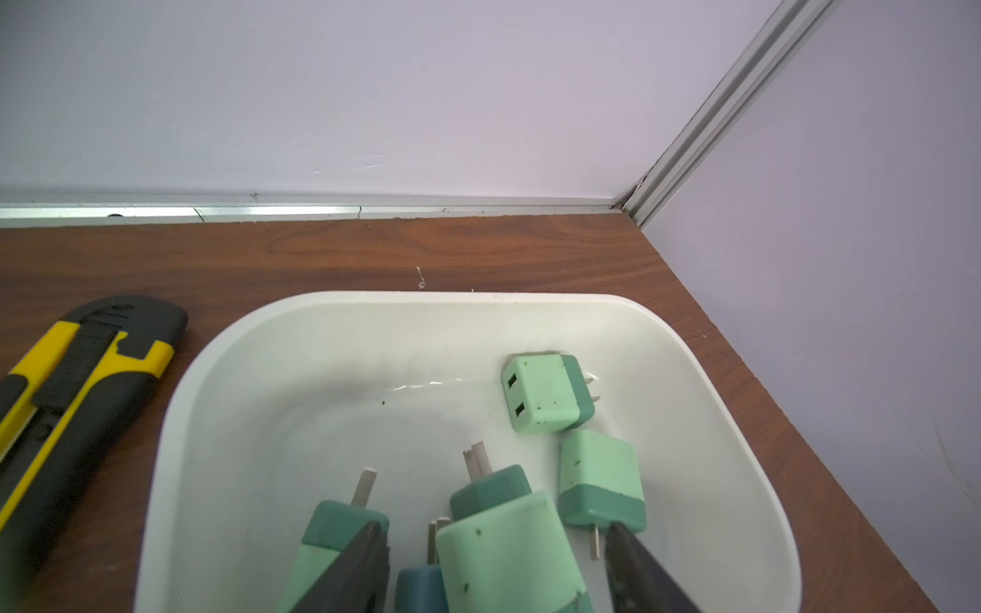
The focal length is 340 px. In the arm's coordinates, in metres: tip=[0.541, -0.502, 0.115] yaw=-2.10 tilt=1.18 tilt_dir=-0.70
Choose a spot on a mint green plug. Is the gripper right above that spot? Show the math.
Mint green plug: pixel (546, 392)
Spot straight below the gripper: (450, 552)
Gap right in the picture: about 0.055 m
Gap up in the picture: about 0.078 m
Picture right, in the arm's axes = (cos(yaw), sin(yaw)) = (cos(-2.10), sin(-2.10)) = (-0.505, -0.863)
Picture up, in the arm's axes = (-sin(yaw), cos(yaw)) = (0.863, -0.505)
Move = gap right * picture right + gap up * picture up = 0.055 * (-0.505, -0.863) + 0.078 * (0.863, -0.505) = (0.040, -0.087) m
New position = tip + move = (0.541, -0.502) + (0.040, -0.087) = (0.581, -0.589) m
Length of the move = sqrt(0.040^2 + (-0.087)^2) = 0.096 m
Lined up (within 0.02 m)? 0.096 >= 0.02, so no
